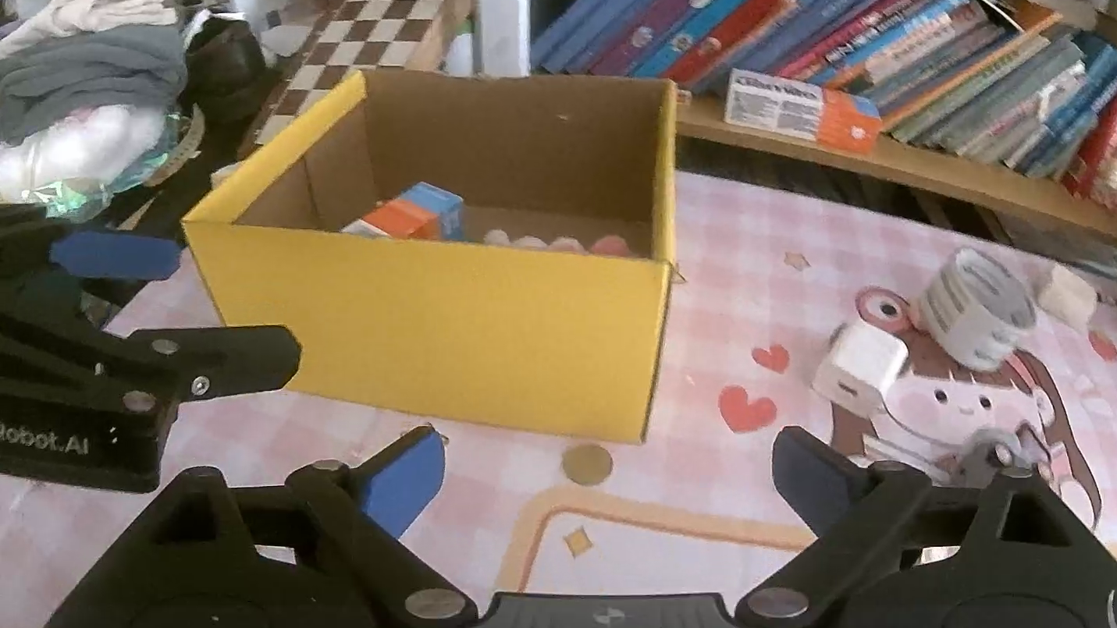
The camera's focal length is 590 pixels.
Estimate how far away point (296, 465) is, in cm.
27.0
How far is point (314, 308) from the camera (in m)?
0.260
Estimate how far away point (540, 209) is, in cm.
45.6
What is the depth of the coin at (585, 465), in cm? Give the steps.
True size ~ 2.6 cm
Opposite edges: (561, 465), (613, 465)
Size in the image = 613 - 561 = 52 px
Distance from the camera = focal length * true size / size in the image = 590 * 2.6 / 52 = 29.5 cm
